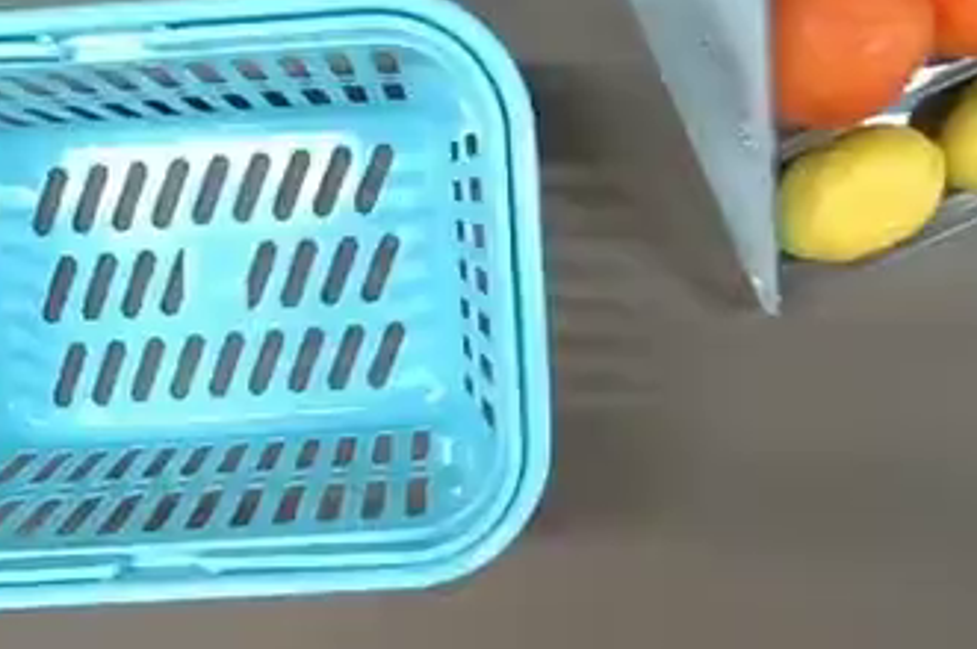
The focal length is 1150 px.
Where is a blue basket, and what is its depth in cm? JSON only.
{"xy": [131, 299], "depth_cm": 62.2}
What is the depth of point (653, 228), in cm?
61.0
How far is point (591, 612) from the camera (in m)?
0.646
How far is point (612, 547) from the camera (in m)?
0.640
